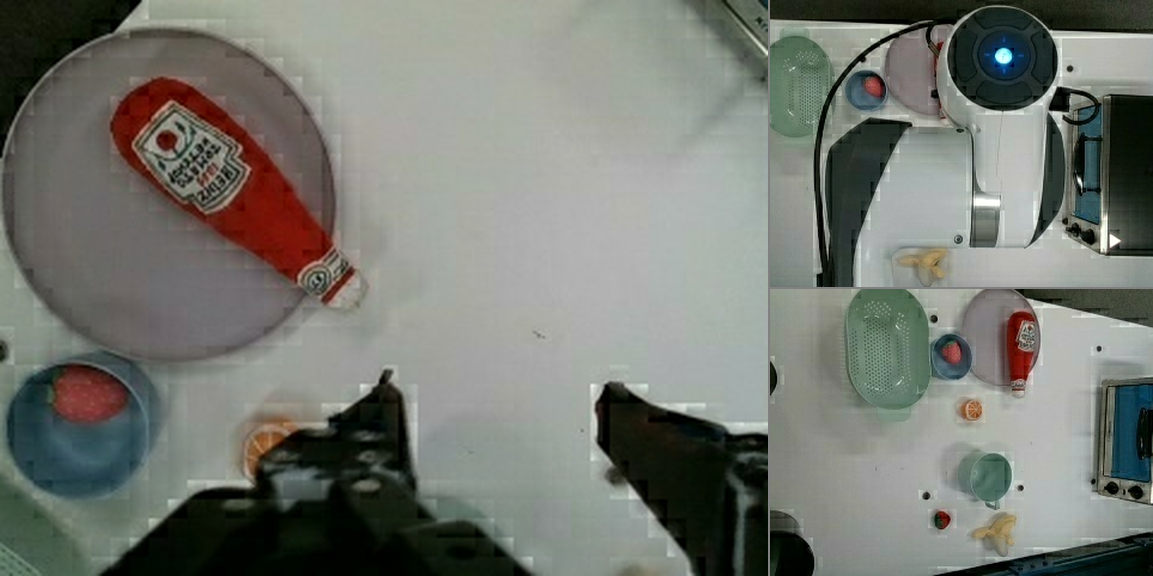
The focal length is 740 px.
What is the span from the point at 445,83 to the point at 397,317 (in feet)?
0.58

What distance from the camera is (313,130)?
21.18 inches

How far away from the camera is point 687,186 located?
565mm

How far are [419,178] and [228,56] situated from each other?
16.1 cm

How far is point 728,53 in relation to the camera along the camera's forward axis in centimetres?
55.9

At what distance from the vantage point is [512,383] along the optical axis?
1.831 feet

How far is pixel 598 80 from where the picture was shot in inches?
21.97

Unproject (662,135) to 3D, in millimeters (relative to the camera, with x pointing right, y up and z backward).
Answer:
(210, 114, -563)

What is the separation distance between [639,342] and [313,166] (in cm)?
27.6

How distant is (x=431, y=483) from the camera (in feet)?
1.81

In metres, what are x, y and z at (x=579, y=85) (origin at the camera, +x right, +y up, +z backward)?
(0.146, 0.151, -0.557)

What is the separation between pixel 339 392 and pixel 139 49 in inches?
11.09

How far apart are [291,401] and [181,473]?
9.6 cm

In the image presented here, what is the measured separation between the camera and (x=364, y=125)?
0.54 m

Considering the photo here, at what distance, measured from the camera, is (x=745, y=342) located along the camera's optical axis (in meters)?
0.56

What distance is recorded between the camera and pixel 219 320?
1.752 ft

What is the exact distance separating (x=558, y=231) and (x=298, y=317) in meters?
0.20

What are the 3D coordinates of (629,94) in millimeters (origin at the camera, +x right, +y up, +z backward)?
(184, 145, -560)
